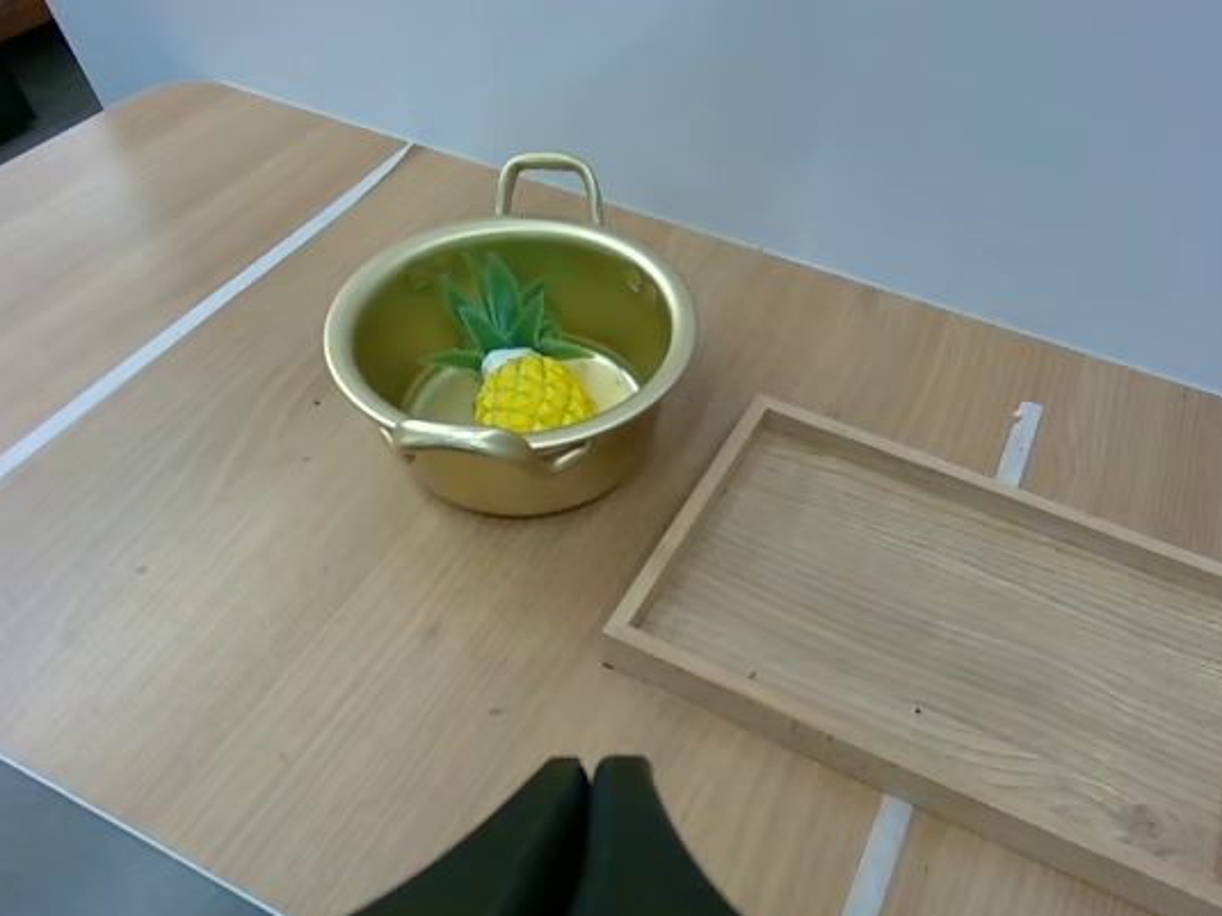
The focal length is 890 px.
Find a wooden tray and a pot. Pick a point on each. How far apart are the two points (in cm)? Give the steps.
Wooden tray: pixel (1058, 679), depth: about 37.1 cm
Pot: pixel (615, 295), depth: about 45.5 cm
Gap in the image plane: about 26.9 cm
Depth gap = 45.5 - 37.1 = 8.4 cm
Straight-line distance = sqrt(gap in the image plane^2 + depth gap^2) = sqrt(26.9^2 + 8.4^2) = 28.2 cm
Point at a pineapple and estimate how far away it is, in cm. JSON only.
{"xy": [531, 394], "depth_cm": 39.1}
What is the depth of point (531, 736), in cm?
35.4
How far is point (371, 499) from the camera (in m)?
0.424
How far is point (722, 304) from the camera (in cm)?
52.7
